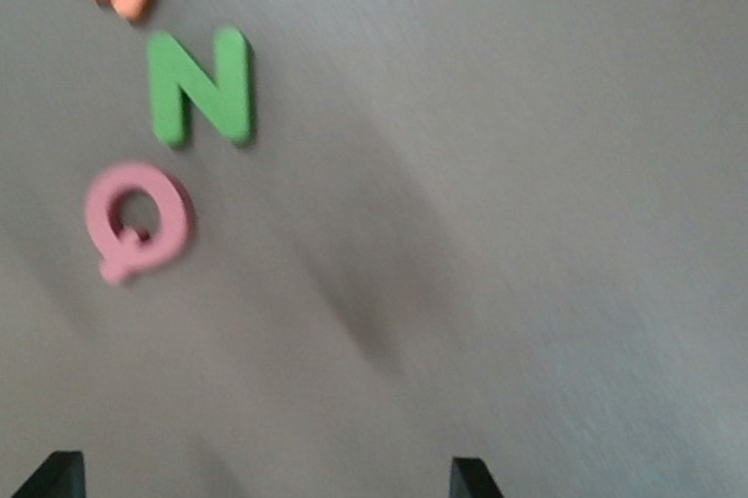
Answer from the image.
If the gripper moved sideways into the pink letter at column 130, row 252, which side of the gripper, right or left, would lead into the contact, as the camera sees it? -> left
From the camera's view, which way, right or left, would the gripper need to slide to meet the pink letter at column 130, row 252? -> left
